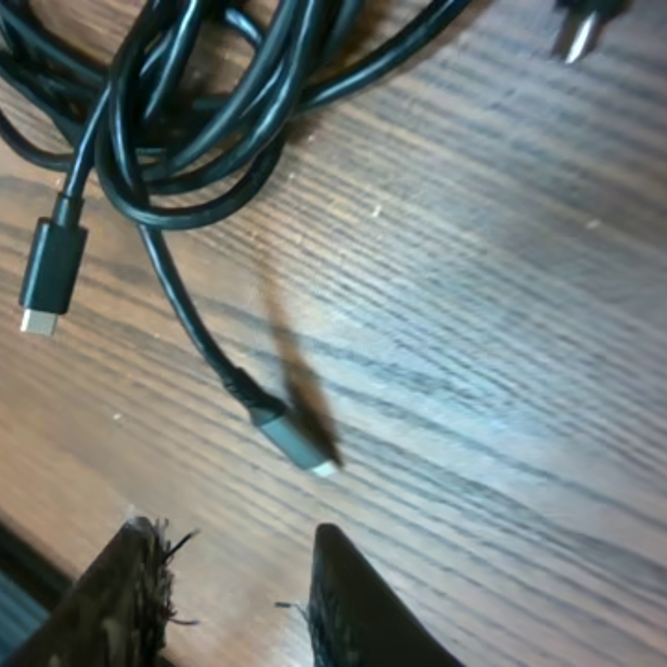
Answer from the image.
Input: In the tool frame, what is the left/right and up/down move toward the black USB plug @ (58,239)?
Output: 4.2 cm to the left, 3.4 cm up
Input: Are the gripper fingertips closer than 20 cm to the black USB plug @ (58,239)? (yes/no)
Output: Yes
